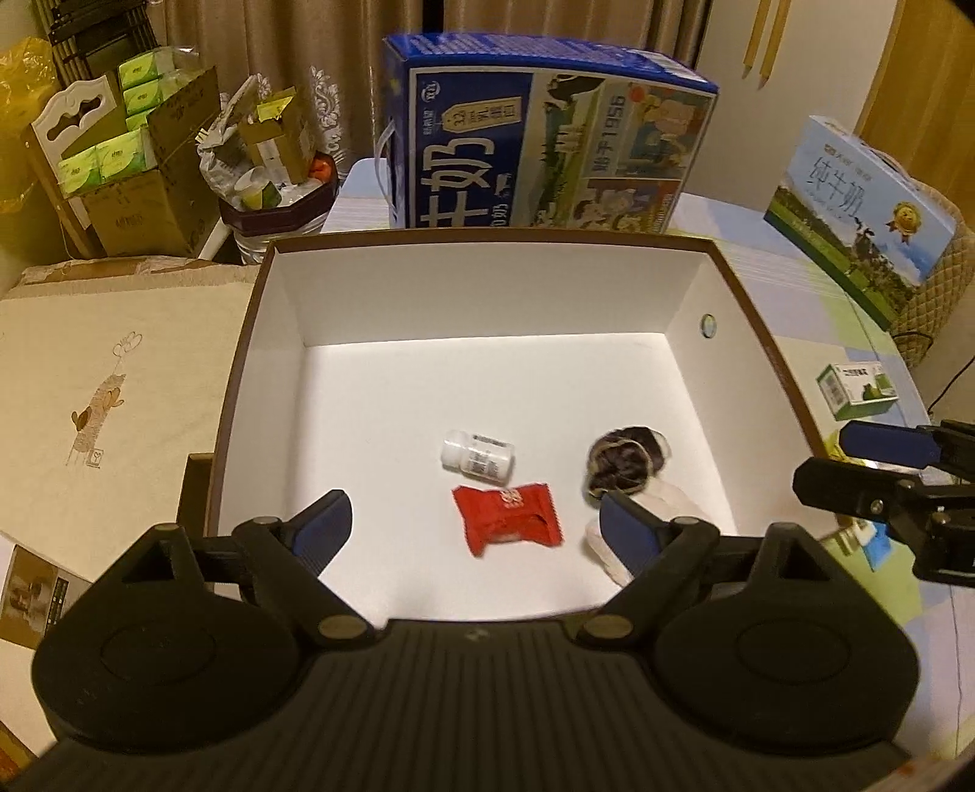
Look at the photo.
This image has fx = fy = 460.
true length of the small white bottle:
2.0 inches
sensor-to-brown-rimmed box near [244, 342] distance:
9.4 inches
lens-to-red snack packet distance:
11.3 inches
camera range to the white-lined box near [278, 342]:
11.8 inches
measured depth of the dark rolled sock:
11.4 inches
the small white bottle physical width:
1.2 inches
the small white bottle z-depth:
12.1 inches
